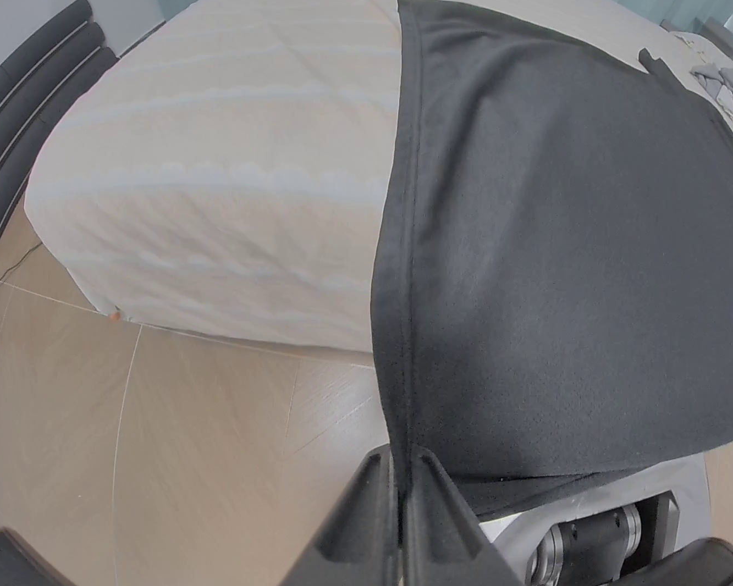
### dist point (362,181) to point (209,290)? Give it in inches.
7.1in

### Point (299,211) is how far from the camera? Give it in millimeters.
166mm

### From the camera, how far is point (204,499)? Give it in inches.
17.1in

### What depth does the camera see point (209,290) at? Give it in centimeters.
25.0cm

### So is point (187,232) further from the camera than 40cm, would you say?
No

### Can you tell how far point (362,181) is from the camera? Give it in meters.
0.156m

